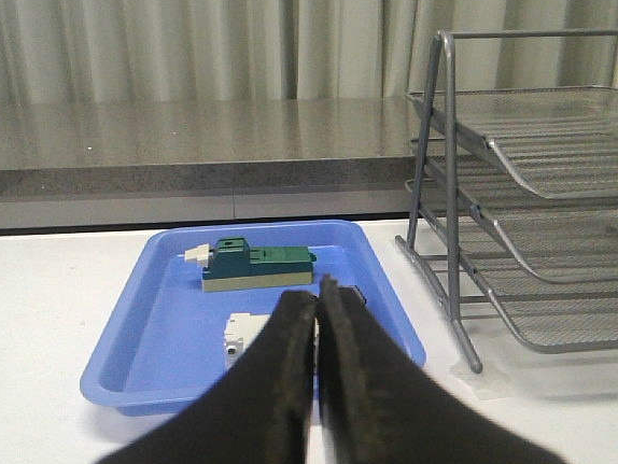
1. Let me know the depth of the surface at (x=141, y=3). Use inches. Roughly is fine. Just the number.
47
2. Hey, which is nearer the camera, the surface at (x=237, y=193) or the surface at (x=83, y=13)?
surface at (x=237, y=193)
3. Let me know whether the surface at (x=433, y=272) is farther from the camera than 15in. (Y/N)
Y.
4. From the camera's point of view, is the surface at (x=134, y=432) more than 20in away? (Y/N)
N.
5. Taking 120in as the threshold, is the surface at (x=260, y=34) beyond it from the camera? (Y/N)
N.
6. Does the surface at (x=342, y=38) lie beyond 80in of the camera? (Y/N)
N.
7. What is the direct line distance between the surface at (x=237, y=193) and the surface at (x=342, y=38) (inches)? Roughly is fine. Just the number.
26
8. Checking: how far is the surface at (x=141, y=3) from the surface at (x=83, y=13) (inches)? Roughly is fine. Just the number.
5
